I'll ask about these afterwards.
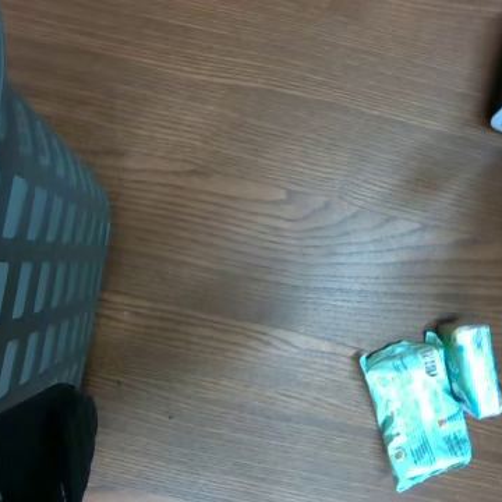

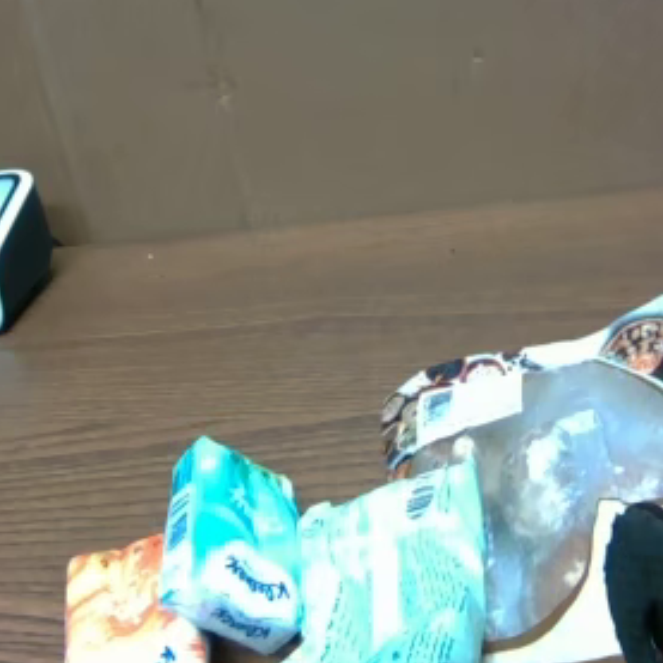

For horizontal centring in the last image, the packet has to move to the right.
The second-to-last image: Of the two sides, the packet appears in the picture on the right.
